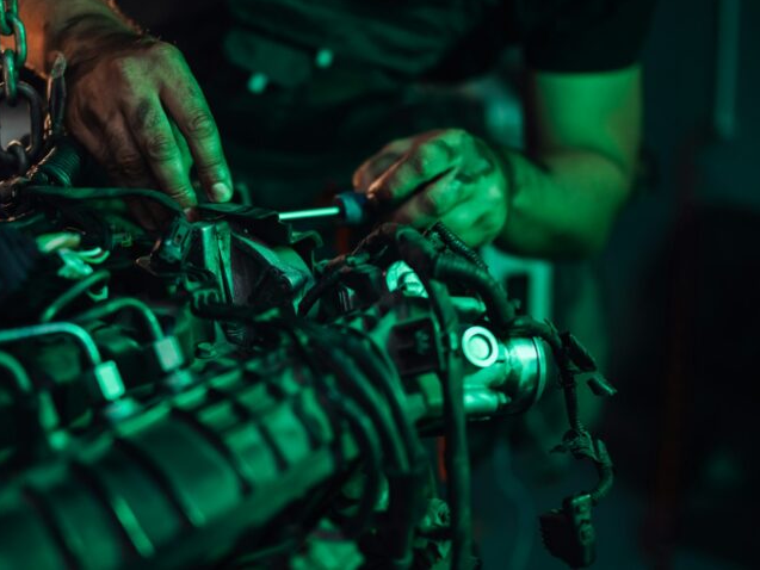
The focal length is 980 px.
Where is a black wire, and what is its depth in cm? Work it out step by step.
Location: (103, 194)
Endpoints: (23, 189), (183, 209)
Size in the image = sqrt((183 - 23)**2 + (209 - 189)**2) = 161 px
True size ~ 12.0 cm
Depth = focal length * true size / size in the image = 980 * 12.0 / 161 = 73.0 cm
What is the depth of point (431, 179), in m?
1.041
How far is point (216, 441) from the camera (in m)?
0.545
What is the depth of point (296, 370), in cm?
59.0
